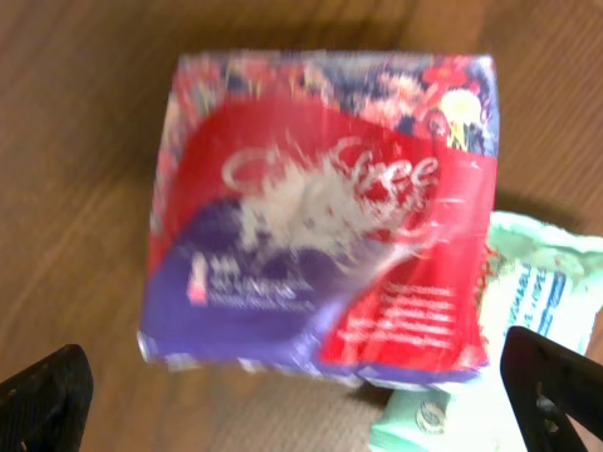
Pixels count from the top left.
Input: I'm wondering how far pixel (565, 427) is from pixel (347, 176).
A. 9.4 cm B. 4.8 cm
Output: A.
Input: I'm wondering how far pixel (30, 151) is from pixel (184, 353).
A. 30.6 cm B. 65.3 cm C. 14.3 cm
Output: C.
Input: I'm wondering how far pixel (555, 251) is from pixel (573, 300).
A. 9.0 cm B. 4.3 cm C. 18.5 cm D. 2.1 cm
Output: D.
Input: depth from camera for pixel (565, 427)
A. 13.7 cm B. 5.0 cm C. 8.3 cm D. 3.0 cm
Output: C.
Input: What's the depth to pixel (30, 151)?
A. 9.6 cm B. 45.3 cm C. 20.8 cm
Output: C.
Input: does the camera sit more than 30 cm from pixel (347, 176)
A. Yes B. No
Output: B.
